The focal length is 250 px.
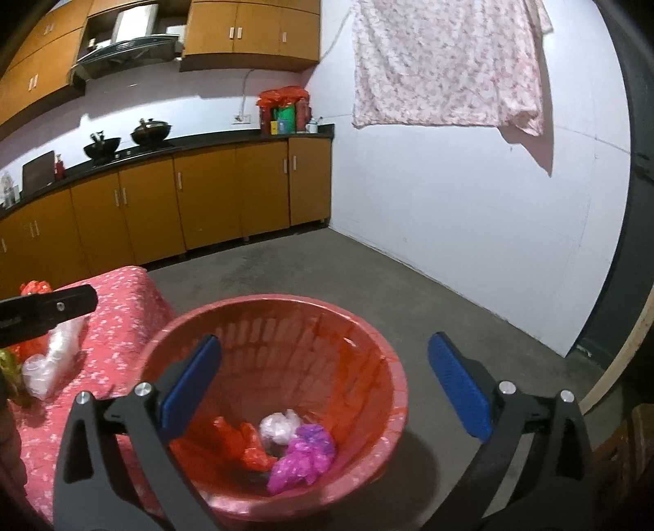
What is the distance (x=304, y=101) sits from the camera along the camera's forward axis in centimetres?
178.0

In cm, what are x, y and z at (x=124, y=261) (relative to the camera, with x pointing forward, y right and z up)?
(125.0, -130.5, 3.5)

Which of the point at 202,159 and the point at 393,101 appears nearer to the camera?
the point at 393,101

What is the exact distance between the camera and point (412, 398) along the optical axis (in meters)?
0.680

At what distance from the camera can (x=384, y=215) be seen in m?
1.523

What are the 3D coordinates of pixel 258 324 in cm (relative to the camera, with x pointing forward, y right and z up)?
(33.5, -9.3, -7.9)

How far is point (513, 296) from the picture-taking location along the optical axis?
913mm

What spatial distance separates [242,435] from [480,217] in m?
1.181

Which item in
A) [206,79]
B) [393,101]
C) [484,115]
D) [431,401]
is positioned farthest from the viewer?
[206,79]

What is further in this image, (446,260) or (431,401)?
(446,260)

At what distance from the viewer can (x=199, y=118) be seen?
158.9cm

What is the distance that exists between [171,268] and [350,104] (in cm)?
163.1

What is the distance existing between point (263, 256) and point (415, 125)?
120.2 centimetres

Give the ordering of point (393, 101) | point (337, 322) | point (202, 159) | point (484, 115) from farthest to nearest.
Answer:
point (202, 159) → point (393, 101) → point (484, 115) → point (337, 322)

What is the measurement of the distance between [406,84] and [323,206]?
1129 millimetres

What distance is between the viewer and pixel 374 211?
1.590 metres

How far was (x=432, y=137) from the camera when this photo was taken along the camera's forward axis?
106.5 centimetres

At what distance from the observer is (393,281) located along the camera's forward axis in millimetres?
1325

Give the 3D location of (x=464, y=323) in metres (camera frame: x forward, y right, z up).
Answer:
(0.983, 0.622, -0.254)

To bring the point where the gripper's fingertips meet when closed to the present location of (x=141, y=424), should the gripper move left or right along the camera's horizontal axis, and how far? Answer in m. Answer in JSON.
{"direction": "left", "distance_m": 0.054}

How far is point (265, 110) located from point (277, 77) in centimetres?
41.8

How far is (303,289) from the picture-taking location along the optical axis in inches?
49.27

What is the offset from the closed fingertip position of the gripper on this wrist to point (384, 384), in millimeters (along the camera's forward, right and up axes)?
(99, 58, -82)

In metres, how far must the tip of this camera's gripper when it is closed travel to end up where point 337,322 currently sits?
0.182

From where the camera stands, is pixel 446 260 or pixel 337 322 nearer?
pixel 337 322

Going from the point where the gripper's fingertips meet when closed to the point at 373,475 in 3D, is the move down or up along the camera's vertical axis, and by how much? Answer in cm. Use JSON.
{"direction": "down", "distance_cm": 11.3}

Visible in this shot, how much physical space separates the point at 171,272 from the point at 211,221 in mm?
423
